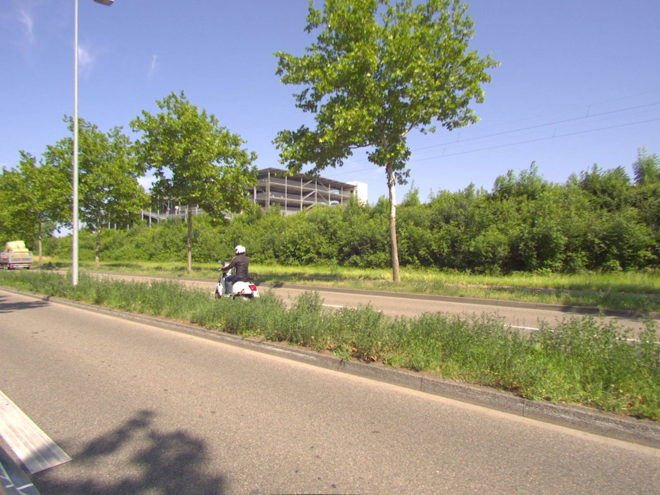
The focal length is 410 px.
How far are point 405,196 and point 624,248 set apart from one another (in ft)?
57.1

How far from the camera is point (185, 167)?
990 inches

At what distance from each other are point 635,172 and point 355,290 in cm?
2166

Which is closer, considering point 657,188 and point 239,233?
point 657,188

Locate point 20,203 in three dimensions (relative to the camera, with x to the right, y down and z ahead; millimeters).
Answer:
(-32387, -4400, 42023)

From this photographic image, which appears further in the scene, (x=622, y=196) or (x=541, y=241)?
(x=622, y=196)

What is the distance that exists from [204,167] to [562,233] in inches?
782

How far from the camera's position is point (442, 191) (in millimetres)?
35250

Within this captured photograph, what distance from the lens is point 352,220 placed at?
33877 mm

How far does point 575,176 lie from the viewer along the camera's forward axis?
28.8m

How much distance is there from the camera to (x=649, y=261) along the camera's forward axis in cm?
1984

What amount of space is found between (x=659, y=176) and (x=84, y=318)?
2892 cm

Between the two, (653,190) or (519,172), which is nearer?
(653,190)

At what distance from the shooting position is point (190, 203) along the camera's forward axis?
2596 centimetres

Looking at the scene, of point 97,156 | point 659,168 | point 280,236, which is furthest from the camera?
point 280,236

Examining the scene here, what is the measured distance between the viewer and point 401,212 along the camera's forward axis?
32.1 meters

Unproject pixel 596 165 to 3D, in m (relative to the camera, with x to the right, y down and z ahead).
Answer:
(16.70, -5.02, 26.32)

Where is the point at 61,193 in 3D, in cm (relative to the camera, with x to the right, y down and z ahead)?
(-2091, -411, 3139)

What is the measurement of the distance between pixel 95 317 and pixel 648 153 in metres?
30.6

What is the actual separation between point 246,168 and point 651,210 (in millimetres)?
22392

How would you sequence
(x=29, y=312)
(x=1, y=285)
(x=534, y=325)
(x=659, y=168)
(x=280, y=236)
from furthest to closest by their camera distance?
(x=280, y=236), (x=659, y=168), (x=1, y=285), (x=29, y=312), (x=534, y=325)

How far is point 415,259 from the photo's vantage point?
2660cm

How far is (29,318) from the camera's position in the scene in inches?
365
